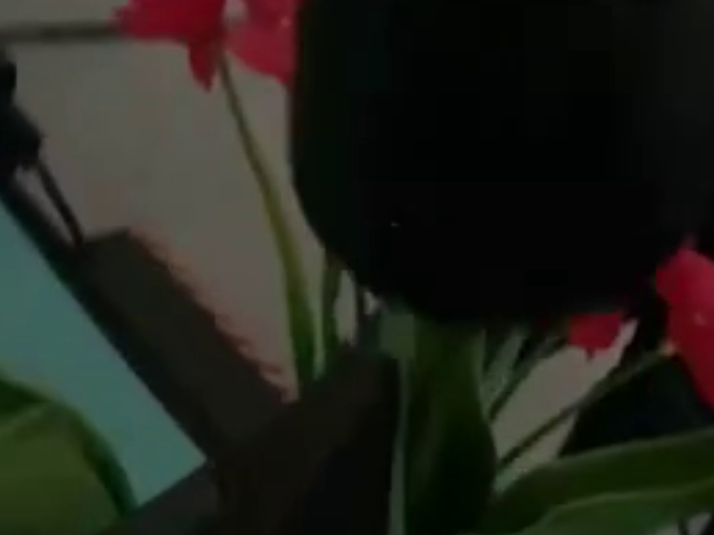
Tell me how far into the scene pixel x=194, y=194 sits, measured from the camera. 191.9 centimetres
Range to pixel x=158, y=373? 43.4 centimetres
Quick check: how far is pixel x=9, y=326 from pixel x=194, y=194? 151.7 centimetres
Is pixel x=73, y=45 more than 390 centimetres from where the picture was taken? no
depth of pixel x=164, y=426 41.5 centimetres
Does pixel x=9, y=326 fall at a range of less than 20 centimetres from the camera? no
